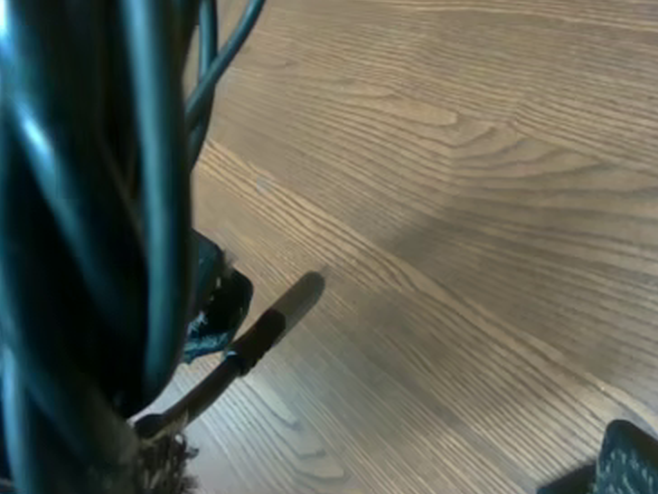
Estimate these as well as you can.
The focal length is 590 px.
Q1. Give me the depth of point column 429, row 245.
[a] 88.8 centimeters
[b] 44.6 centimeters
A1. b

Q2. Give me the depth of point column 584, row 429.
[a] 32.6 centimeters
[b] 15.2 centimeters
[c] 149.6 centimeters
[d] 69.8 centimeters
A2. a

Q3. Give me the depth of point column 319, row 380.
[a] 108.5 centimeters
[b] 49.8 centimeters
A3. b

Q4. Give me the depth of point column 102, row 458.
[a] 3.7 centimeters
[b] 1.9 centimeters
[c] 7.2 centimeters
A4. c

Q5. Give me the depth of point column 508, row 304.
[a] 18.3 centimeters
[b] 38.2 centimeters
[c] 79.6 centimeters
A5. b

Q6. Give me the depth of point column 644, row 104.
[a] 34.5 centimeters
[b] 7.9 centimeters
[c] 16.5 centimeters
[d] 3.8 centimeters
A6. a

